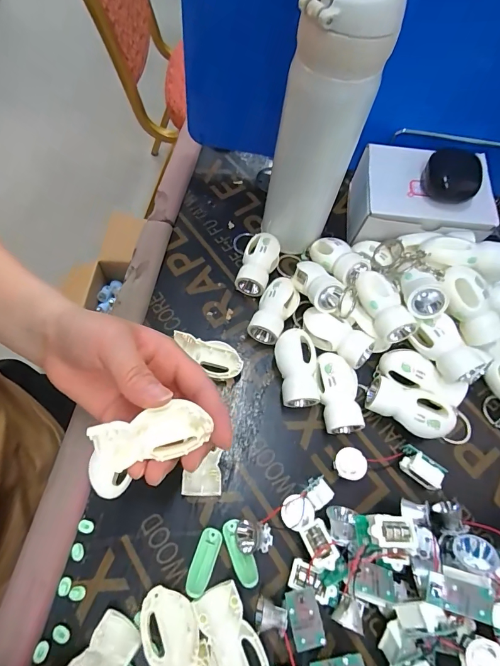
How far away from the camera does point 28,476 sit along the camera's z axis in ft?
1.14

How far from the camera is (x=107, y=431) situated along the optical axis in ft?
0.62

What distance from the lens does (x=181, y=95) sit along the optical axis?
0.90 metres

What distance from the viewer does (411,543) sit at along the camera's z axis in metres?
0.24

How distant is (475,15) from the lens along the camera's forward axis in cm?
25.8

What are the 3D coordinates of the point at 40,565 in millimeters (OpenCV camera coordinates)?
(-148, 163, 255)

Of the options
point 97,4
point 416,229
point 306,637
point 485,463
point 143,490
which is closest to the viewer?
point 306,637

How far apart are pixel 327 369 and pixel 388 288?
0.09m

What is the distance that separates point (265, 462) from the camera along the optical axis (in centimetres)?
30.3

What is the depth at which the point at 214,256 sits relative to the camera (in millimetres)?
389

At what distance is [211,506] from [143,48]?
108.3 centimetres

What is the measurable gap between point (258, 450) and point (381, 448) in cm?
10.3

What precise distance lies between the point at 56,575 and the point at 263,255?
30.4 centimetres

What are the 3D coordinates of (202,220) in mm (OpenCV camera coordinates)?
(-54, -126, 407)

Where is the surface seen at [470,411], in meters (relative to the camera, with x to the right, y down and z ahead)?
(0.189, 0.067, 0.336)

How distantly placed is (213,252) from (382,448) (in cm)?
24.6

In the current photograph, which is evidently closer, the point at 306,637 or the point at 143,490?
the point at 306,637

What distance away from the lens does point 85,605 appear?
24.9 centimetres

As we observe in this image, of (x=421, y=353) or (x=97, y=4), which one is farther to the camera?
(x=97, y=4)

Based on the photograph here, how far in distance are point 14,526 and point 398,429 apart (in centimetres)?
35.0

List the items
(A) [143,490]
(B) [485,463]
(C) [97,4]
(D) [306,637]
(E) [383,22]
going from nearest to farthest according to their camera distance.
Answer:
(E) [383,22], (D) [306,637], (A) [143,490], (B) [485,463], (C) [97,4]

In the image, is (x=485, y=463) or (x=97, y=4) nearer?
(x=485, y=463)

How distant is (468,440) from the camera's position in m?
0.33
